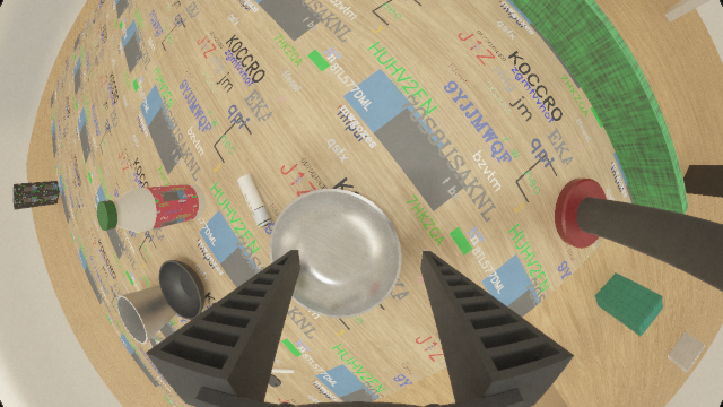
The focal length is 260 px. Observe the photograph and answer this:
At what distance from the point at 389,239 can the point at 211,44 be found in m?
0.38

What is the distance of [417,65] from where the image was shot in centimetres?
26.3

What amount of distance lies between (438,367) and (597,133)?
39.6 centimetres

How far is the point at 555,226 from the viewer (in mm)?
260

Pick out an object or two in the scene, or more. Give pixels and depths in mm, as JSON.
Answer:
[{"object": "plug", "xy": [282, 371], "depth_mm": 320}, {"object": "cup", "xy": [148, 311], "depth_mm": 269}, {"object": "bottle", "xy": [151, 208], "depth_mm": 216}, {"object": "battery", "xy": [254, 200], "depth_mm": 286}, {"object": "bowl", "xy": [338, 251], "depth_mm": 292}]

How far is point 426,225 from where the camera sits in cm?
28.0

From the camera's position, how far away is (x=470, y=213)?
0.895 feet

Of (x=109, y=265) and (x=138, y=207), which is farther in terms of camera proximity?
(x=109, y=265)

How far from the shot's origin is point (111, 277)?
1.237 ft

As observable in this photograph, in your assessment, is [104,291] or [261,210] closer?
[261,210]

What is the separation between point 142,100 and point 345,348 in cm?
53.7

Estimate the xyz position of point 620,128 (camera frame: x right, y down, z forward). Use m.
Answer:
(0.341, -0.099, 0.202)

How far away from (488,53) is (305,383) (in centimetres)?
53.1

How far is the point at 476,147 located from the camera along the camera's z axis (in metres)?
0.27

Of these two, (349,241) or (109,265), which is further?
(109,265)

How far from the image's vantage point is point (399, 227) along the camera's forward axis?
285mm

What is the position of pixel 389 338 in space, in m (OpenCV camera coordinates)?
(0.036, 0.175, 0.300)

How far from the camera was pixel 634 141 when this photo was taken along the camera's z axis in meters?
0.19
